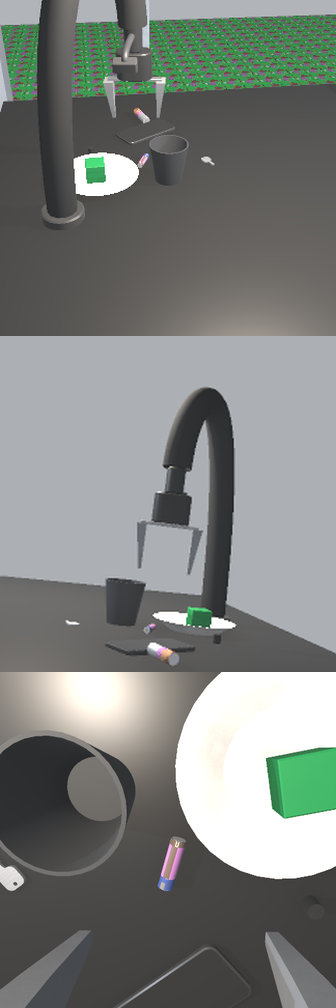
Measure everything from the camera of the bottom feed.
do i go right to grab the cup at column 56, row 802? No.
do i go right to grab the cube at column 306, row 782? Yes.
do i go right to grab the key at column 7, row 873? No.
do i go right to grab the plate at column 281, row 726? Yes.
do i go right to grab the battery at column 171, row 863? No.
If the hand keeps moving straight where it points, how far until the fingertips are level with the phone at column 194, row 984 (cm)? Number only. 12.2
